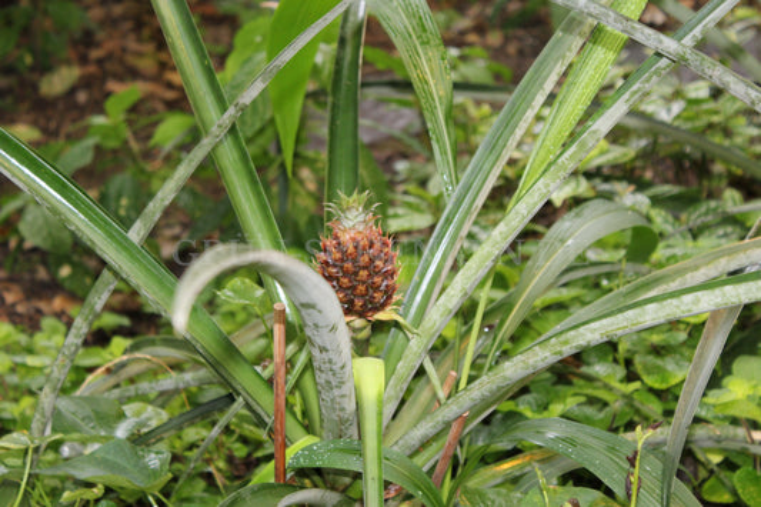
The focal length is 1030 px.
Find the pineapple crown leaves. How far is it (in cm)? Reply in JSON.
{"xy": [351, 212], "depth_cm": 102.8}
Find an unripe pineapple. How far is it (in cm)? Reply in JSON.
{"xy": [359, 259], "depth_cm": 100.2}
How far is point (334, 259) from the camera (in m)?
1.009
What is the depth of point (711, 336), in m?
0.943
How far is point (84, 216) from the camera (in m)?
0.990
